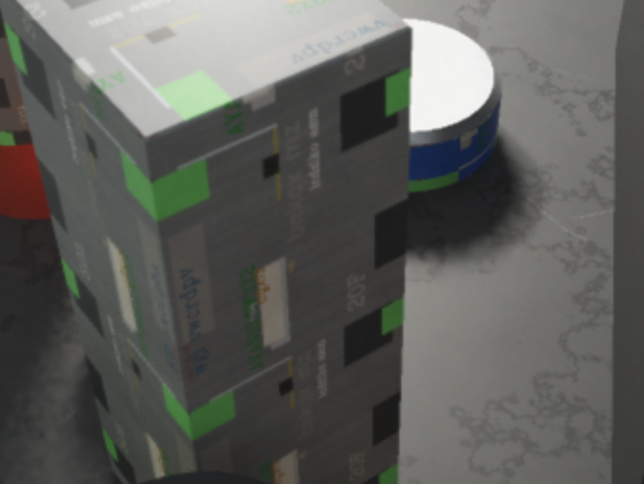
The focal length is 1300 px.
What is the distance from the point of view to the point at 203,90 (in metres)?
0.287

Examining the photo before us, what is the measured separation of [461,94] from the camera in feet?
1.793

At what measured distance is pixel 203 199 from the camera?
0.297 metres

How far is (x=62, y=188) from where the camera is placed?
1.143ft
